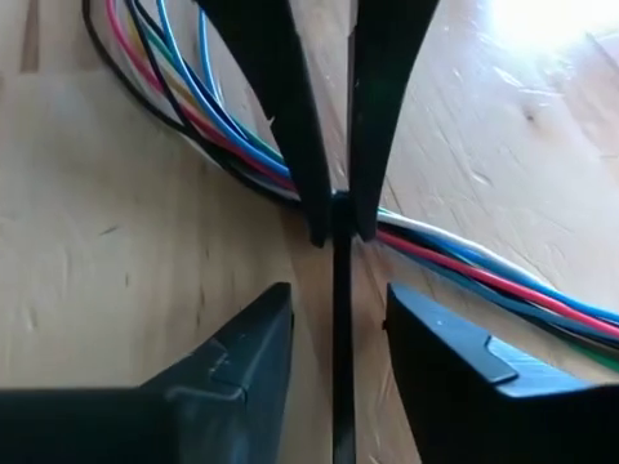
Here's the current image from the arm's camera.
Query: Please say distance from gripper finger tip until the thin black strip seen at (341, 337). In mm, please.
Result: ~9 millimetres
